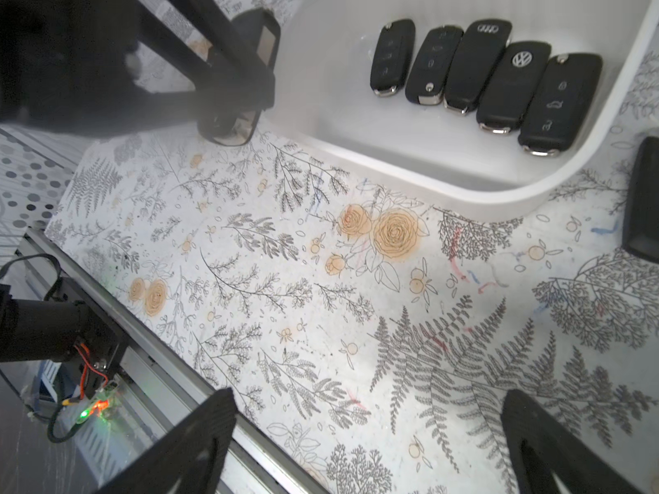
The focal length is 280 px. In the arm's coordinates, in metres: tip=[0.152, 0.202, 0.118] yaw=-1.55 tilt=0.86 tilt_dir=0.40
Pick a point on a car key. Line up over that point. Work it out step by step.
Car key: at (559, 105)
Spot straight below the gripper: (430, 376)
Error right in the image ≈ 0.097 m
Error up in the image ≈ 0.155 m
Image right, in the arm's axes = (cos(yaw), sin(yaw)) = (cos(-1.55), sin(-1.55)) = (0.021, -1.000)
Image up, in the arm's axes = (-sin(yaw), cos(yaw)) = (1.000, 0.021)
Move = error right · image right + error up · image up = 0.097 · (0.021, -1.000) + 0.155 · (1.000, 0.021) = (0.157, -0.094) m
Goal = tip + move = (0.152, 0.202) + (0.157, -0.094) = (0.309, 0.108) m
Distance to move = √(0.157² + (-0.094)²) = 0.183 m
Already lined up (within 0.02 m)? 0.183 ≥ 0.02, so no
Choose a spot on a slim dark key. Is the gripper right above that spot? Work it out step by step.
Slim dark key: at (513, 83)
Spot straight below the gripper: (430, 376)
Error right in the image ≈ 0.074 m
Error up in the image ≈ 0.182 m
Image right, in the arm's axes = (cos(yaw), sin(yaw)) = (cos(-1.55), sin(-1.55)) = (0.021, -1.000)
Image up, in the arm's axes = (-sin(yaw), cos(yaw)) = (1.000, 0.021)
Move = error right · image right + error up · image up = 0.074 · (0.021, -1.000) + 0.182 · (1.000, 0.021) = (0.184, -0.070) m
Goal = tip + move = (0.152, 0.202) + (0.184, -0.070) = (0.336, 0.132) m
Distance to move = √(0.184² + (-0.070)²) = 0.197 m
Lined up (within 0.02 m)? 0.197 ≥ 0.02, so no
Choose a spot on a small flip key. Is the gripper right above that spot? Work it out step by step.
Small flip key: at (439, 47)
Spot straight below the gripper: (430, 376)
Error right in the image ≈ 0.027 m
Error up in the image ≈ 0.233 m
Image right, in the arm's axes = (cos(yaw), sin(yaw)) = (cos(-1.55), sin(-1.55)) = (0.021, -1.000)
Image up, in the arm's axes = (-sin(yaw), cos(yaw)) = (1.000, 0.021)
Move = error right · image right + error up · image up = 0.027 · (0.021, -1.000) + 0.233 · (1.000, 0.021) = (0.234, -0.022) m
Goal = tip + move = (0.152, 0.202) + (0.234, -0.022) = (0.386, 0.180) m
Distance to move = √(0.234² + (-0.022)²) = 0.235 m
Lined up (within 0.02 m)? 0.235 ≥ 0.02, so no
